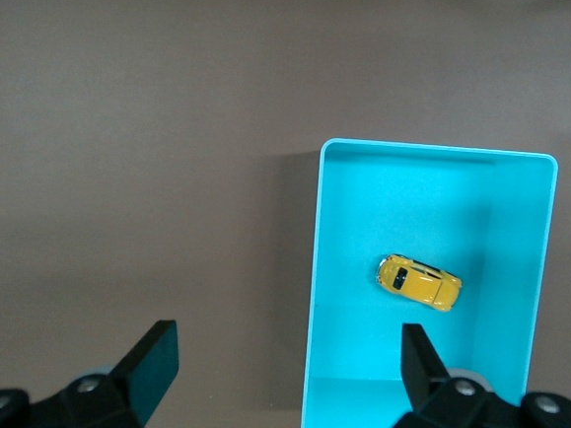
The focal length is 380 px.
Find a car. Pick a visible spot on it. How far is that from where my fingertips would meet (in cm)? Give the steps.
Where the fingertips would meet: pixel (292, 331), depth ≈ 16.4 cm
Car: pixel (419, 282), depth ≈ 46.5 cm
Forward = object depth - fingertip depth = 46.5 - 16.4 = 30.1 cm
Right of the fingertips ≈ 13.5 cm
Down from the fingertips ≈ 5.0 cm
Total distance = √(forward² + right² + down²) = √(30.1² + 13.5² + 5.0²) = 33.4 cm
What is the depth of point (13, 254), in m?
0.46
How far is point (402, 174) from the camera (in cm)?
48.1
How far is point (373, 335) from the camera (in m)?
0.50
